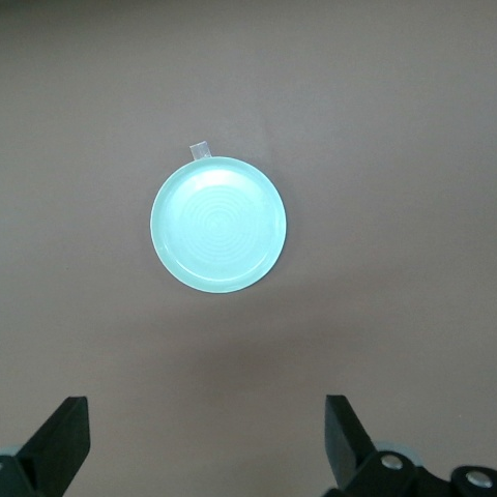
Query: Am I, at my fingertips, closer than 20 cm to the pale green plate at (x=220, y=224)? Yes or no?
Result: no
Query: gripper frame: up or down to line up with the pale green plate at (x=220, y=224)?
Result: up
